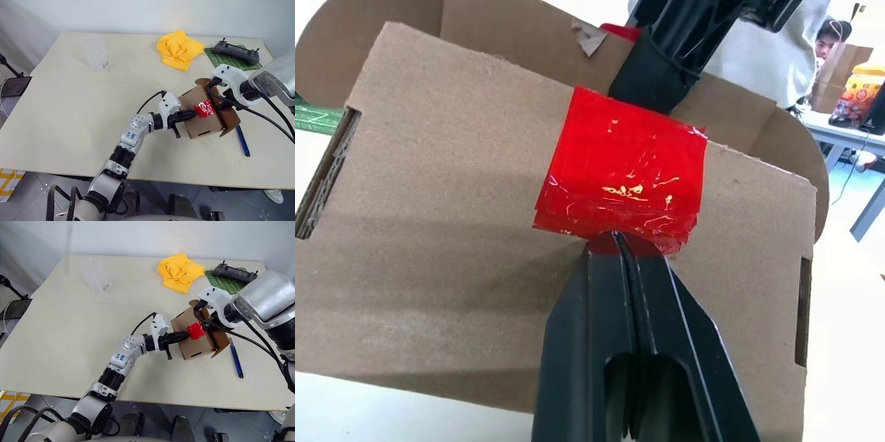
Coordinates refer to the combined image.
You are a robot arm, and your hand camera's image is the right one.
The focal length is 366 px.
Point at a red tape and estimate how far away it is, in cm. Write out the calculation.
Location: (619, 176)
Edge pixels: (552, 155), (701, 205)
Size in the image = √((701 − 552)² + (205 − 155)²) = 157 px
True size ≈ 4.5 cm
Distance from the camera = focal length × true size ÷ size in the image = 366 × 4.5 ÷ 157 = 10.5 cm
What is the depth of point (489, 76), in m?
0.10
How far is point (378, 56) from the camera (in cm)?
9.4
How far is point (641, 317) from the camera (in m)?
0.07
